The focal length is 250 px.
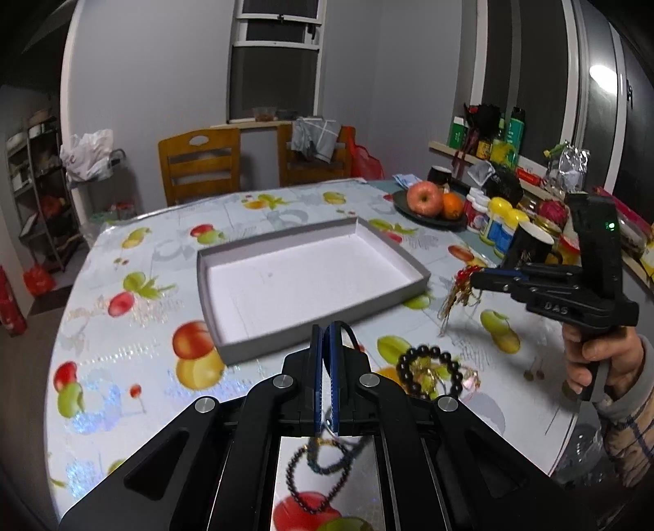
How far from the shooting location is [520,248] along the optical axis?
34.6 centimetres

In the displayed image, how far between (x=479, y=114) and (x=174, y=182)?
1481 mm

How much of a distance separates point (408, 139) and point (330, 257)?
112.3 centimetres

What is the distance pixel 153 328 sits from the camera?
26.3cm

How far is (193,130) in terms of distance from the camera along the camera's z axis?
3.086ft

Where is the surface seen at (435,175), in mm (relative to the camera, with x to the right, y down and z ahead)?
(369, -320, 758)

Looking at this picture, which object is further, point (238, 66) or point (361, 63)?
point (361, 63)

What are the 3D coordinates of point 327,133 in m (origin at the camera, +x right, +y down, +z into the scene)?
(0.001, -0.709, 1.175)

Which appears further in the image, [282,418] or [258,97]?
[258,97]

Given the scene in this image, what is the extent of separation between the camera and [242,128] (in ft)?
3.71

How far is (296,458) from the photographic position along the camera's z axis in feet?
0.56

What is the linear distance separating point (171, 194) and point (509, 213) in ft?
4.41

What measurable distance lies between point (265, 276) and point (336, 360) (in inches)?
11.37

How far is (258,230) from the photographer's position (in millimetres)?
478

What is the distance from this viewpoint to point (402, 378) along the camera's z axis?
229mm

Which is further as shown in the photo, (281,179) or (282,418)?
(281,179)

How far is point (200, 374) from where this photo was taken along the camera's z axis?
0.746ft
